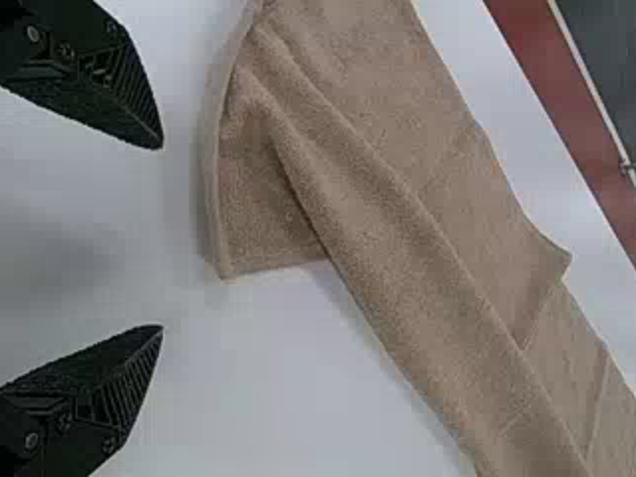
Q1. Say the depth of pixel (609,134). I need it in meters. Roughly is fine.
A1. 2.98 m.

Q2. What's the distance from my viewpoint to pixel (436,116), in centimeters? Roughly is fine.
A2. 38 cm.

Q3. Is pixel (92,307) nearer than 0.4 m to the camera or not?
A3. Yes.

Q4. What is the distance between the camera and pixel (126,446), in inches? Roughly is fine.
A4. 8 in.

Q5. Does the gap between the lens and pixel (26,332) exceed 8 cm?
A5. Yes.

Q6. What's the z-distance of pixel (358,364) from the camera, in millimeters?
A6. 295 mm.

